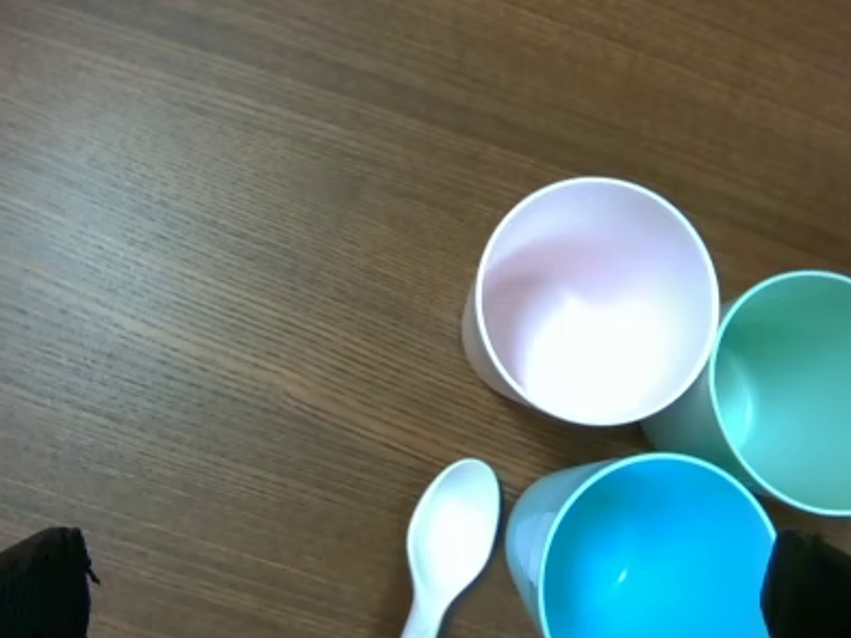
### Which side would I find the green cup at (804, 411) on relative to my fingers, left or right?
right

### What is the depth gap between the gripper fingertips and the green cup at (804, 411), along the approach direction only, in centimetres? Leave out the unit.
15.4

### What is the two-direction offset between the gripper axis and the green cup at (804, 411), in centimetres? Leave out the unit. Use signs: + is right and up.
[14.3, -7.9]

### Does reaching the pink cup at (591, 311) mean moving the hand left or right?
right

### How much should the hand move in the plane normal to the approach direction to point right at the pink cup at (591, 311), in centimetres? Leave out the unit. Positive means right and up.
[6.6, -5.4]

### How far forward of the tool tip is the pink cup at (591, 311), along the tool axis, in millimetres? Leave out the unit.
189

